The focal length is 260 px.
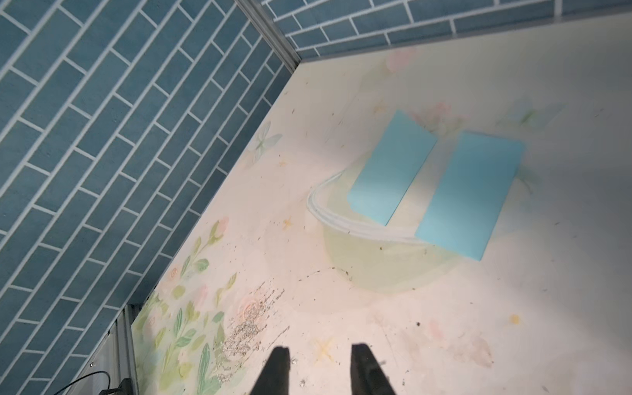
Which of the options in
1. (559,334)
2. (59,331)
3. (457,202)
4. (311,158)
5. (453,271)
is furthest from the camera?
(59,331)

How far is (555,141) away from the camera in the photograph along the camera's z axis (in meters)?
0.24

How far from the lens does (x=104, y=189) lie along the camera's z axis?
541 mm

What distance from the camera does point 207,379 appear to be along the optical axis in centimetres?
36.0

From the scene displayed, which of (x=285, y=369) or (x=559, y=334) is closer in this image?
(x=285, y=369)

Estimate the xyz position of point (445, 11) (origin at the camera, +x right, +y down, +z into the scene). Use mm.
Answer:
(193, -259, 401)

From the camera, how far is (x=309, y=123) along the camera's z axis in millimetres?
511

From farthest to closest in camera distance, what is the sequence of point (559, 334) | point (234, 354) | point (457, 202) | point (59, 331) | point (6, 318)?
point (59, 331), point (6, 318), point (234, 354), point (457, 202), point (559, 334)

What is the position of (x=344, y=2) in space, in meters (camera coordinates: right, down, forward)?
(0.053, -0.334, 0.491)

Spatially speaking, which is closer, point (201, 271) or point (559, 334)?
point (559, 334)

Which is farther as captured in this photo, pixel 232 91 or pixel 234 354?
pixel 232 91

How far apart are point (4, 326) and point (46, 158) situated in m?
0.32

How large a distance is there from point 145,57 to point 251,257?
0.44m

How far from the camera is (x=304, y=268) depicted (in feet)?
1.15

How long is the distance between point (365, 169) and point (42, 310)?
27.56 inches

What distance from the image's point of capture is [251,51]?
0.67 m

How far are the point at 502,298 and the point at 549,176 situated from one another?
112mm

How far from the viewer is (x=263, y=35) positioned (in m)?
0.67

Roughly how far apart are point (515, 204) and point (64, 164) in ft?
2.33

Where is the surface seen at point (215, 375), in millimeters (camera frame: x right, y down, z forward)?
(-140, 232, 356)

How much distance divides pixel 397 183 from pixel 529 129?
13.6 cm

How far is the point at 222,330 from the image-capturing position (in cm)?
38.9

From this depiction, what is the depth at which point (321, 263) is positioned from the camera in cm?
33.8
